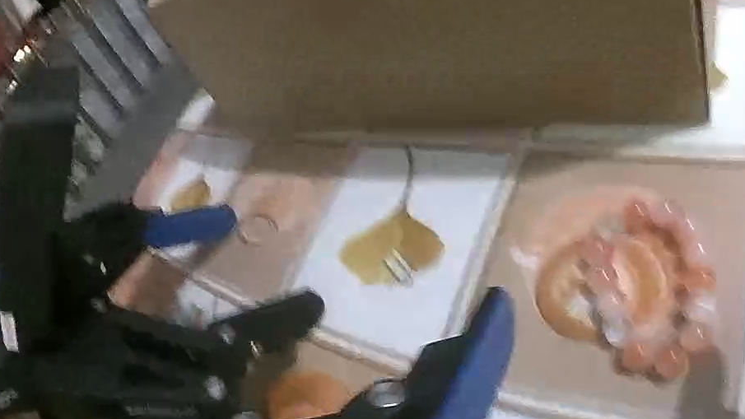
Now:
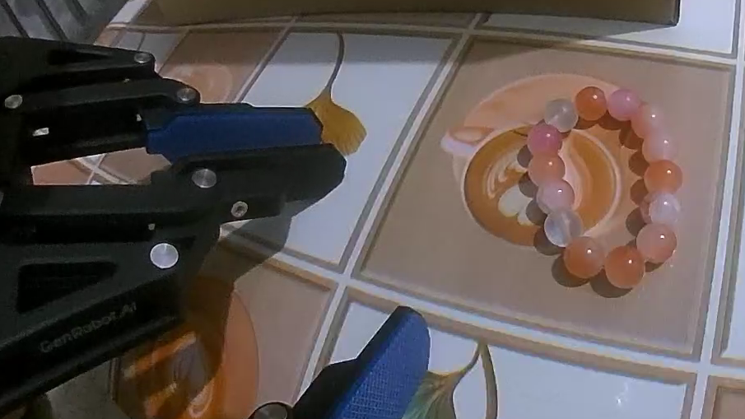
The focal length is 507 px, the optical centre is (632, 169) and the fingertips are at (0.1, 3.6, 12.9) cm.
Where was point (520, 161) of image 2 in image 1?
[579, 270]
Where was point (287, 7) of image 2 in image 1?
[354, 121]
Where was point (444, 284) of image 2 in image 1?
[524, 378]
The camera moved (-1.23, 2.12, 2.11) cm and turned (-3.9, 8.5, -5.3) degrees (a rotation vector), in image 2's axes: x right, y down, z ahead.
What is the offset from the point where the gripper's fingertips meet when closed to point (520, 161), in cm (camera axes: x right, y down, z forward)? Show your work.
Same point in image 1: (579, 270)
Lens distortion: small
With the camera's turn undone = (579, 270) rotated by (3.9, -8.5, 5.3) degrees = (495, 228)
Shift in y = 228 - 161 = 67 px
Pixels from centre = 228 - 169 = 59 px
Depth = (focal length * move down - pixels from centre * move ahead) / shift = (507 * 2.12 - 59 * 2.11) / 67 = (1074.84 - 124.49) / 67 = 950.35 / 67 = 14.2 cm
Right of the camera = (x - centre x) * depth / focal length = (520 - 632) * 14.2 / 507 = -3.1 cm
Down from the camera = (y - centre y) * depth / focal length = (161 - 169) * 14.2 / 507 = -0.2 cm
Offset = (right, down, depth) - fingertips = (-3.1, -0.2, 14.2) - (0.1, 3.6, 12.9) = (-3.2, -3.8, 1.3) cm
If I closed now, would that point be between the fingertips? no
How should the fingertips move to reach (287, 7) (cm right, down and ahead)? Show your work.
Same point in image 1: (354, 121)
Lens distortion: too large to triangulate
Depth by eye ~ 18.9 cm
Right of the camera ~ -16.2 cm
Down from the camera ~ -7.6 cm
Offset = (right, down, depth) - fingertips = (-16.2, -7.6, 18.9) - (0.1, 3.6, 12.9) = (-16.3, -11.2, 6.0) cm
If I closed now, would that point be between the fingertips? no
